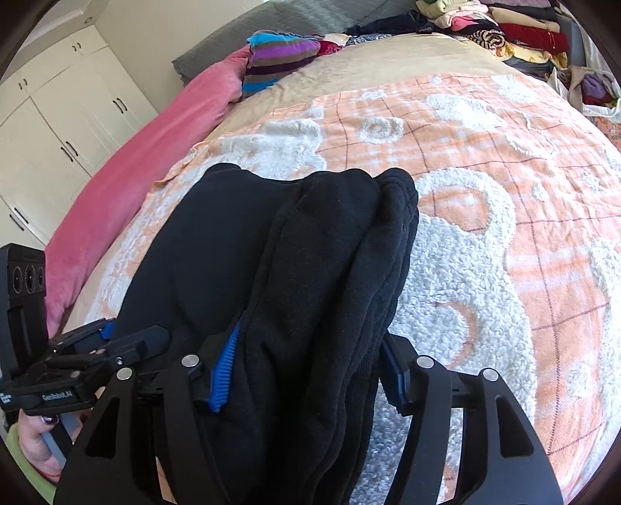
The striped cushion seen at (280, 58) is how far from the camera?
About 768 mm.

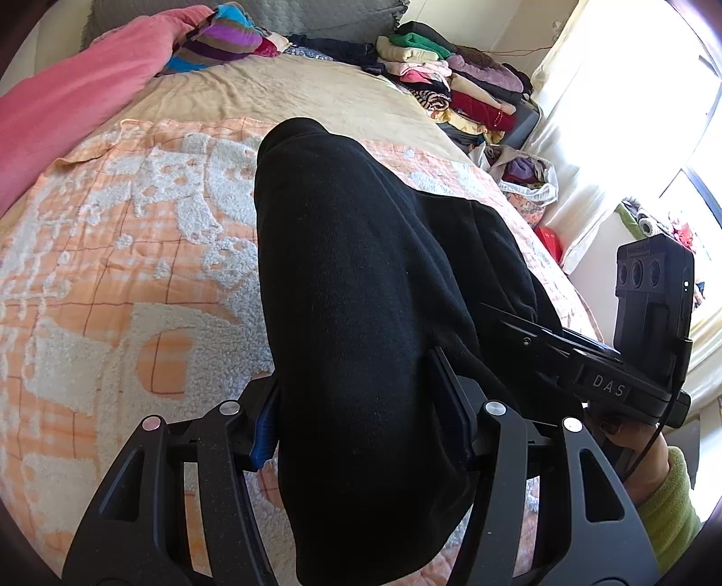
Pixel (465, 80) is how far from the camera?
About 1177 mm.

